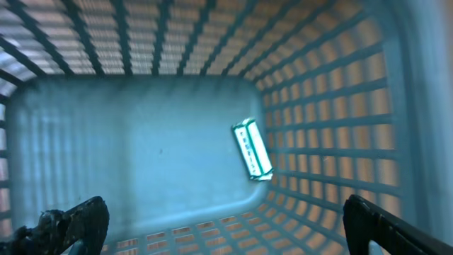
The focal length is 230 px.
How far the fingers are from the basket at (136, 75)?
About 11.1 inches.
teleop check: sideways distance from claw to the green-and-white box at (245, 131)?
1.1 inches right.
Along the gripper's axis, how far is the green-and-white box at (245, 131) ahead of the jaws?
About 10.1 inches.
